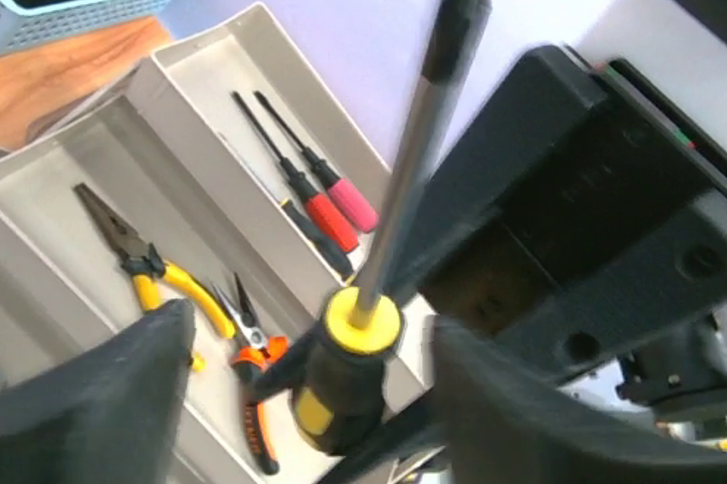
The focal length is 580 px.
[request] If two balls were rolled at equal speed straight from the camera, one to the black-and-yellow screwdriver at (339, 408) and one to the pink-handled screwdriver at (343, 191), which object would be hit first, the black-and-yellow screwdriver at (339, 408) or the pink-handled screwdriver at (343, 191)?
[reply] the black-and-yellow screwdriver
[request] Suppose a depth sensor read the black-and-yellow screwdriver at (339, 408) as exactly as far away as the pink-handled screwdriver at (343, 191), and the reading for the pink-handled screwdriver at (343, 191) was accurate. Was the reading for the black-and-yellow screwdriver at (339, 408) too high or too low?
[reply] too high
